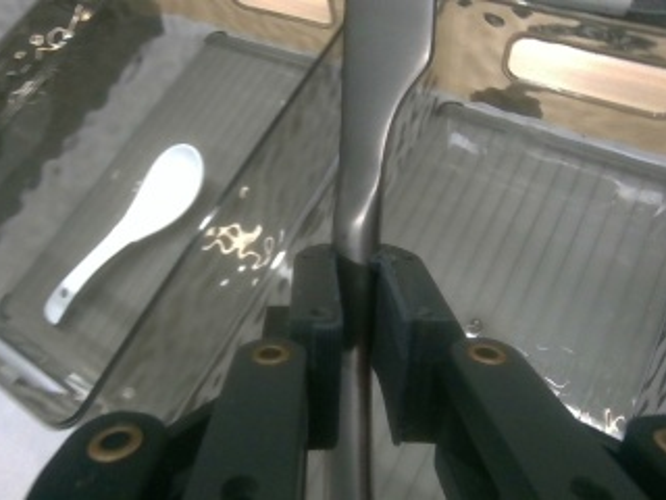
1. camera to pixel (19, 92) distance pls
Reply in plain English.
The distance from the camera to pixel (19, 92) is 28.2 cm.
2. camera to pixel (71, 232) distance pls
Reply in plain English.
The distance from the camera to pixel (71, 232) is 29.3 cm.
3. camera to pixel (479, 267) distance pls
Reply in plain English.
The distance from the camera to pixel (479, 267) is 24.2 cm.
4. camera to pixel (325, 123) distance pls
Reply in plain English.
The distance from the camera to pixel (325, 123) is 25.2 cm.
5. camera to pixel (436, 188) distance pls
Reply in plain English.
The distance from the camera to pixel (436, 188) is 26.5 cm.
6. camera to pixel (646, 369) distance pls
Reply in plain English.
The distance from the camera to pixel (646, 369) is 21.2 cm.
